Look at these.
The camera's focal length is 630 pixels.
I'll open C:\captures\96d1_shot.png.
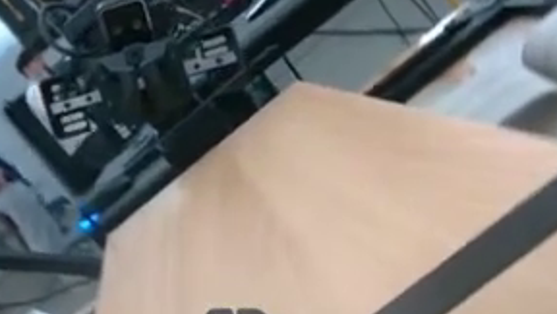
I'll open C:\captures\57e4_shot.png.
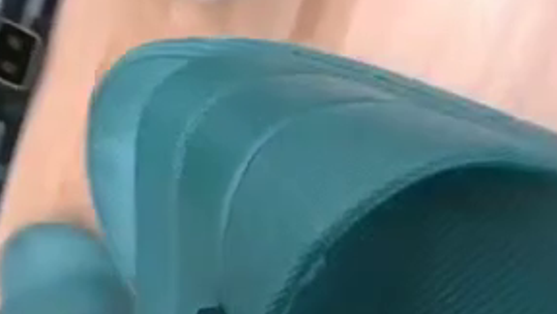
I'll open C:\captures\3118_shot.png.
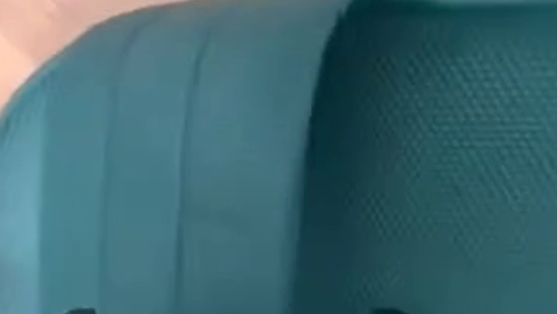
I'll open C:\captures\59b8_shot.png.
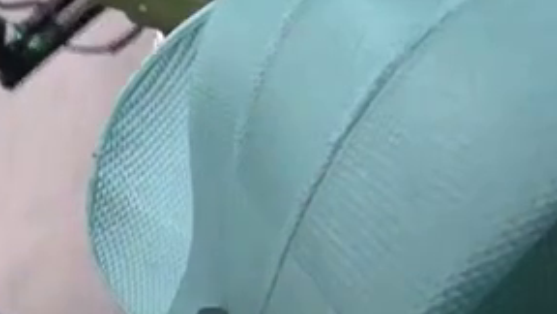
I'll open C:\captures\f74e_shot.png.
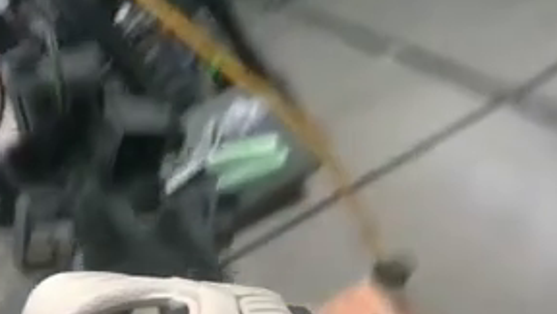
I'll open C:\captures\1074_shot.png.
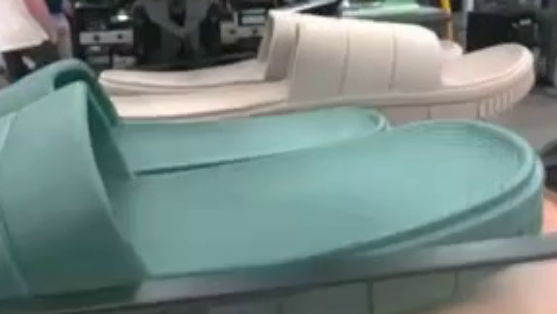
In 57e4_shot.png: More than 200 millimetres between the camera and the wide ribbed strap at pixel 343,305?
no

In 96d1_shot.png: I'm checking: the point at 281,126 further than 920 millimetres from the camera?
no

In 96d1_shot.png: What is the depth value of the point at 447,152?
Estimated at 243 millimetres.

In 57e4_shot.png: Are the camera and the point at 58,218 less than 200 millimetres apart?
no

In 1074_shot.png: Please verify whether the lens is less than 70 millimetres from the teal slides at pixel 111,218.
no

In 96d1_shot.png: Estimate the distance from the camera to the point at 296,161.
The camera is 345 millimetres from the point at 296,161.

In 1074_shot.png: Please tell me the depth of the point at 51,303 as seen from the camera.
I'd estimate 137 millimetres.

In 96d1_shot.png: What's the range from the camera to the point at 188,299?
Approximately 279 millimetres.

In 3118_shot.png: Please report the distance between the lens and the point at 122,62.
128 millimetres, roughly.

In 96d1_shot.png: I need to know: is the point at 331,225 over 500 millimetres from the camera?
no

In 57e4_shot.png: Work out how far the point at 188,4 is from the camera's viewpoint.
Roughly 440 millimetres.

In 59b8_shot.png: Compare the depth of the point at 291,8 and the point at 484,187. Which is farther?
The point at 291,8.

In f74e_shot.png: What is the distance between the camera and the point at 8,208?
493 millimetres or so.

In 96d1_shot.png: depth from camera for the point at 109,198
Looks like 1107 millimetres.

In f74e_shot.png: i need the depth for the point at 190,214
Depth: 468 millimetres.

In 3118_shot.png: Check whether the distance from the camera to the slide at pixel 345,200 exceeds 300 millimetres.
no

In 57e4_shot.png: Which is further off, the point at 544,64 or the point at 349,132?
Probably the point at 544,64.

